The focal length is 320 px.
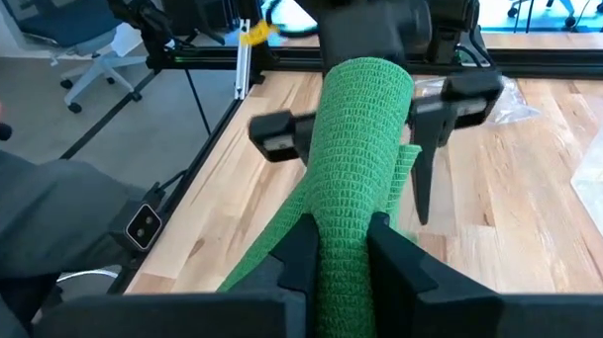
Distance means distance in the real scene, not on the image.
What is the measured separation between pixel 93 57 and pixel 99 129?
2.413 feet

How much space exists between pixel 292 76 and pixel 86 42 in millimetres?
1890

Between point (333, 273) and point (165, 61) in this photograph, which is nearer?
point (333, 273)

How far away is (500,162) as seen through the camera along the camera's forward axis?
42.6 centimetres

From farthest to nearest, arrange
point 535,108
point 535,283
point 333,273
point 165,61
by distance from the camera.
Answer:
point 165,61
point 535,108
point 535,283
point 333,273

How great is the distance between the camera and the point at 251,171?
0.47 meters

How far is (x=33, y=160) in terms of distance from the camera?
5.882 feet

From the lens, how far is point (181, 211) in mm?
431

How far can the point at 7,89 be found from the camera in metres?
2.44

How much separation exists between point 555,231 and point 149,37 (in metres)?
0.79

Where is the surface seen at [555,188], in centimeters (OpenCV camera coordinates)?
(31.8, 2.4, 38.6)

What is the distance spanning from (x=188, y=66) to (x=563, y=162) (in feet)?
2.37

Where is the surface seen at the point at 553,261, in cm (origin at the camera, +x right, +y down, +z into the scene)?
(26.5, 9.7, 32.4)

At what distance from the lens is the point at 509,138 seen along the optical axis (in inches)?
17.93

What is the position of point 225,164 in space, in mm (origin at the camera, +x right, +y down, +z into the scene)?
(-115, -7, 487)

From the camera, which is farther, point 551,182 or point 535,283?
point 551,182

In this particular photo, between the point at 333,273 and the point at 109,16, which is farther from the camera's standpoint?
the point at 109,16

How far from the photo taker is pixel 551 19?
7.751 ft

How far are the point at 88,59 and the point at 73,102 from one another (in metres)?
0.58

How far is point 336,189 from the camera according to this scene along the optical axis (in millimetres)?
94

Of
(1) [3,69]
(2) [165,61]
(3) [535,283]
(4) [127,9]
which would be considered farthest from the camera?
(1) [3,69]

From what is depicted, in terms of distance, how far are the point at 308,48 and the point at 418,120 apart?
0.53m

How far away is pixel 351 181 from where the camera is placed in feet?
0.31
